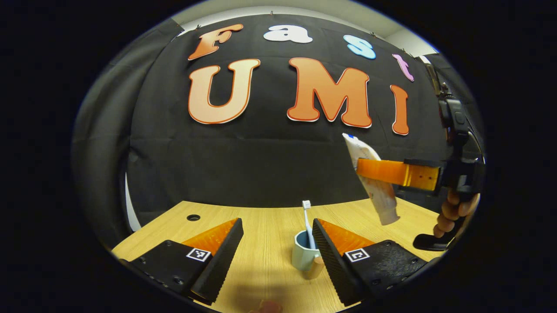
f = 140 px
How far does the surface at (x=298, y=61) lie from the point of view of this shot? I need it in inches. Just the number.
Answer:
17.3
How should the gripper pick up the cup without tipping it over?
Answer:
Grip its sides gently, keeping it upright
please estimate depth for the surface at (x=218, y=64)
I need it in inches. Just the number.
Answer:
16.9
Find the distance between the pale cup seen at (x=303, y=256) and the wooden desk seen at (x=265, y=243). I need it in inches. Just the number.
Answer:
6.6
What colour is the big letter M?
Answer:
Orange
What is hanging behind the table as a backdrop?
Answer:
Black fabric with letters on it
